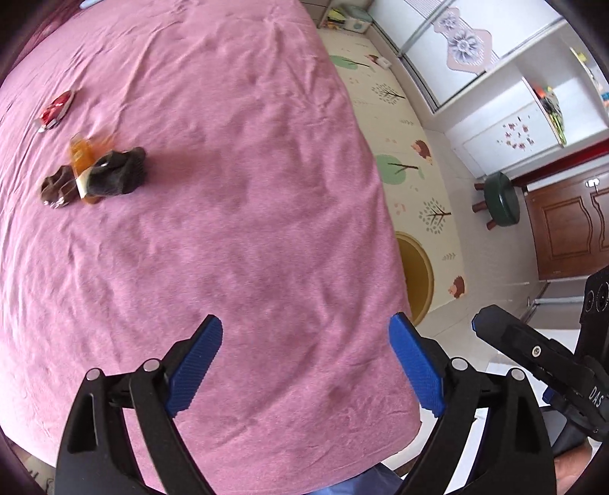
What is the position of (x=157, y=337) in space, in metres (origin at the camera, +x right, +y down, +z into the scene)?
(-0.161, 0.090, 0.207)

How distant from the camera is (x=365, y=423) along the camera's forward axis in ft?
0.811

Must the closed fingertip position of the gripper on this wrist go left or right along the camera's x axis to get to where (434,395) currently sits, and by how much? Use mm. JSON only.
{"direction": "right", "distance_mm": 48}

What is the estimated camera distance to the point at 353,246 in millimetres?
288

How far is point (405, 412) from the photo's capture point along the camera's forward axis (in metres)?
0.267

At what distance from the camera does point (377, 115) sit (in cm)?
102.0

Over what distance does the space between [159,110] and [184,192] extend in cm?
14.6

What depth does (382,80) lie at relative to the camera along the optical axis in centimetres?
109.7

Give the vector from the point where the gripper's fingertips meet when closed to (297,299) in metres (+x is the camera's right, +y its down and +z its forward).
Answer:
(-0.009, 0.014, 0.128)

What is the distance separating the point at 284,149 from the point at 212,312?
21.6 centimetres

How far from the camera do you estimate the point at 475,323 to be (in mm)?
159

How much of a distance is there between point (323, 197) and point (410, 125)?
119.2cm

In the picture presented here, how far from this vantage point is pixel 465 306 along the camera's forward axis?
106.3 centimetres

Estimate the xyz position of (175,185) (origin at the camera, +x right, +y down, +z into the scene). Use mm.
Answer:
(-152, -81, 235)

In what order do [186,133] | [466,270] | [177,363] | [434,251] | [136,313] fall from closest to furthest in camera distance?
1. [177,363]
2. [136,313]
3. [186,133]
4. [434,251]
5. [466,270]

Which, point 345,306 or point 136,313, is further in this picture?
point 345,306

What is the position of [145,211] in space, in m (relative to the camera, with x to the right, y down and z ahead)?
(-0.184, -0.051, 0.221)

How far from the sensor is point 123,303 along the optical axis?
199 mm

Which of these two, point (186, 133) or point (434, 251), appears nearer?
point (186, 133)

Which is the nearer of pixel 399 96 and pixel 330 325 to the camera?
pixel 330 325

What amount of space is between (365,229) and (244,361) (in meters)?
0.217

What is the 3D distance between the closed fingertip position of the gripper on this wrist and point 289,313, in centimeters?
12.7

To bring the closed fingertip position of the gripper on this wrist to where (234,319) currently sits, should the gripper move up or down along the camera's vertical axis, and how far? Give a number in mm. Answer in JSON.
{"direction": "down", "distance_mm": 33}

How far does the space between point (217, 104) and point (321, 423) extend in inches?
17.30

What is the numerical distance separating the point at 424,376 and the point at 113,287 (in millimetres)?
292

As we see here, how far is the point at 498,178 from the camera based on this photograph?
1.006 meters

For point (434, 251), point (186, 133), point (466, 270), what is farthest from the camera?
point (466, 270)
